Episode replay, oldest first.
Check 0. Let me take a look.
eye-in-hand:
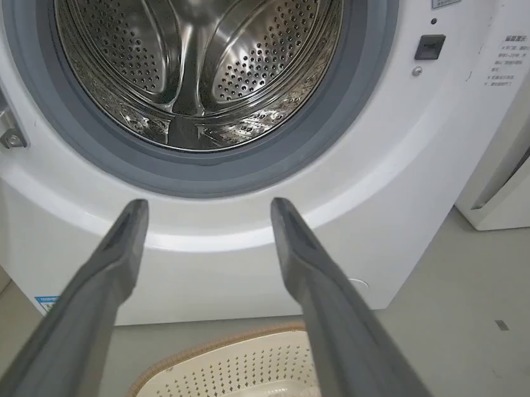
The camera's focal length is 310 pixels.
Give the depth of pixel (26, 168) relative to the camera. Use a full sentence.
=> The scene depth at pixel (26, 168) is 31 cm.
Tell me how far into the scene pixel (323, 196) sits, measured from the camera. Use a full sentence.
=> From where the picture was taken, pixel (323, 196) is about 41 cm away.
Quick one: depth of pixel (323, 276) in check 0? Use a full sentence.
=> Relative to the camera, pixel (323, 276) in check 0 sits at a depth of 8 cm.
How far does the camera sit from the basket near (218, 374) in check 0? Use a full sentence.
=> Measured from the camera, the basket near (218, 374) in check 0 is 45 cm away.
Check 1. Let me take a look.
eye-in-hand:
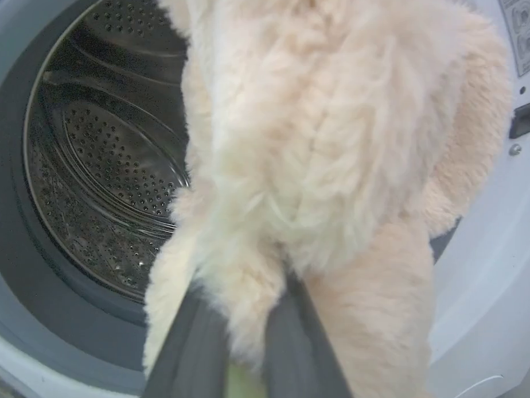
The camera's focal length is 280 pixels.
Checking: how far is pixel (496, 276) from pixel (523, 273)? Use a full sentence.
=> The straight-line distance between pixel (496, 276) and pixel (523, 273) is 2 cm.
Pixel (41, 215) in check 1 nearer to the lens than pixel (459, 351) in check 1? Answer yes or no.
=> Yes
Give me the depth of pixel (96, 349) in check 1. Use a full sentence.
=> Seen from the camera, pixel (96, 349) in check 1 lies at a depth of 20 cm.
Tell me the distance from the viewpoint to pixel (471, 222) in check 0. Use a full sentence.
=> The camera sees pixel (471, 222) in check 0 at a depth of 81 cm.
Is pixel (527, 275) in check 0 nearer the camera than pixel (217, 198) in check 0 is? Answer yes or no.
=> No
